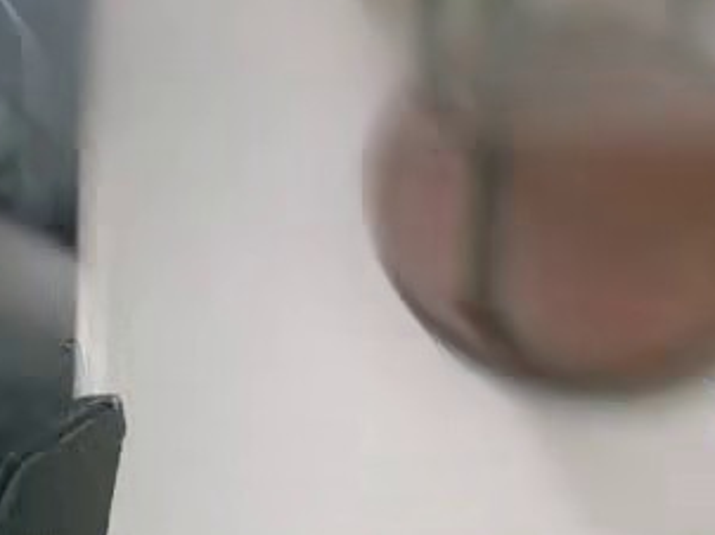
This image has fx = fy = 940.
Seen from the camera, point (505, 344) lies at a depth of 21 cm.
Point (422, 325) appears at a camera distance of 22 cm.
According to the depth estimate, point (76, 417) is 9 cm from the camera.
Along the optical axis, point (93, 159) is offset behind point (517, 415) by 5 cm.
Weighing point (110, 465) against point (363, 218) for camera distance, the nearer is point (110, 465).
